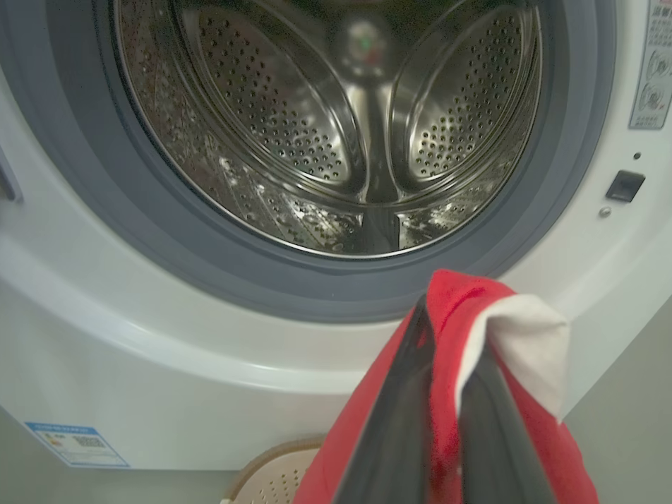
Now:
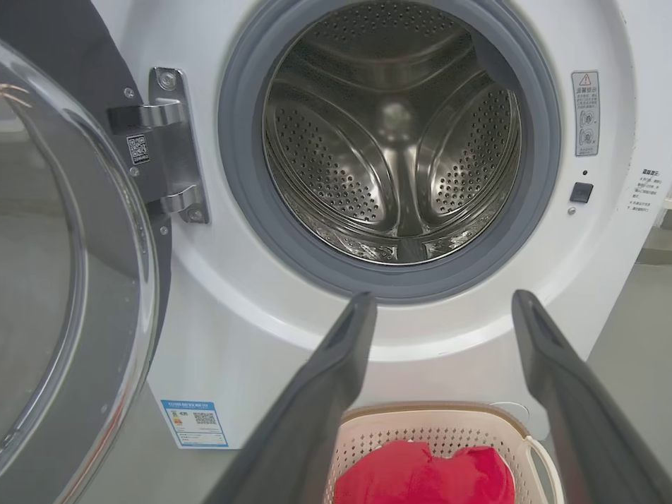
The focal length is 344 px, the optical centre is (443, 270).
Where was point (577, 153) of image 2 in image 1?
[631, 123]
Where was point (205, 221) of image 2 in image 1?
[9, 196]
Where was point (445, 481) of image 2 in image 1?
out of view
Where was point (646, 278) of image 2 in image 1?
hidden
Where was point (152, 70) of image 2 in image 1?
out of view
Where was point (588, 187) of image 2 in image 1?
[636, 179]
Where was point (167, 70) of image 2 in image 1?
out of view
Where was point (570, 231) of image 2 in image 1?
[598, 239]
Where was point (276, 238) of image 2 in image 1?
[134, 226]
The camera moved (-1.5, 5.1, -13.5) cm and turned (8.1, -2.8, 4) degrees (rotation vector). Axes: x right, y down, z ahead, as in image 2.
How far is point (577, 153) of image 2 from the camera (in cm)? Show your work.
In image 1: (631, 123)
Lens distortion: small
With the camera's turn undone = (631, 123) rotated by (-8.1, 2.8, -4) degrees = (634, 162)
Shift in x = 634 - 577 = 57 px
Pixels from centre = 634 - 443 = 191 px
Depth = (focal length · move right - pixels from centre · move ahead) / shift = (344 · (-1.5) - 191 · (-13.5)) / 57 = (-516 - (-2578.5)) / 57 = 2062.5 / 57 = 36.2 cm
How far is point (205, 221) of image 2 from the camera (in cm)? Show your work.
In image 1: (9, 196)
Lens distortion: too large to triangulate
Depth by eye ≈ 34.2 cm
